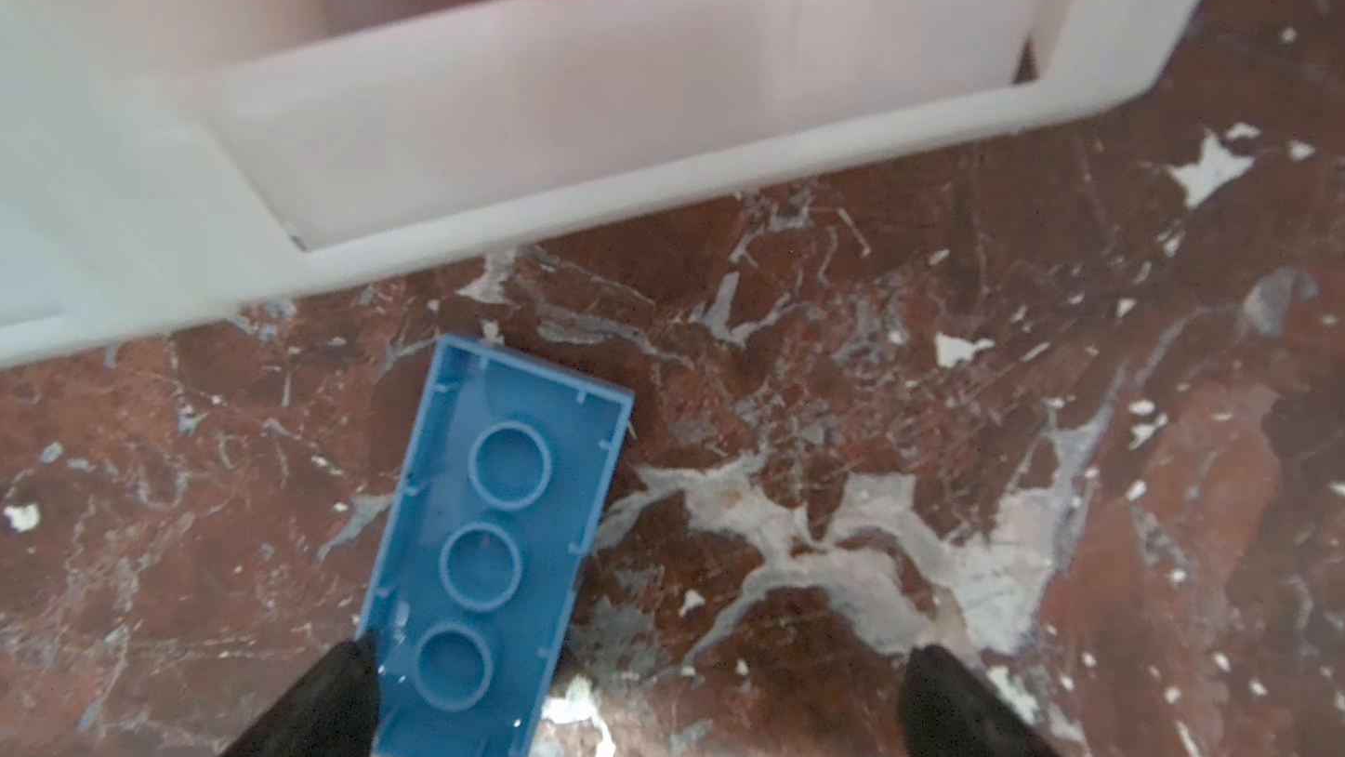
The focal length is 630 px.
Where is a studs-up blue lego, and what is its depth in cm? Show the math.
Position in the image: (520, 429)
Edge pixels: (383, 540), (574, 597)
Span in the image = √((574 - 383)² + (597 - 540)²) = 199 px
Actual span ≈ 3.2 cm
Distance from the camera = focal length · actual span / span in the image = 630 · 3.2 / 199 = 10.1 cm
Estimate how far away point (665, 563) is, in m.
0.111
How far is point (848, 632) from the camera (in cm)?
10.9
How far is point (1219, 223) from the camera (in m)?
0.105
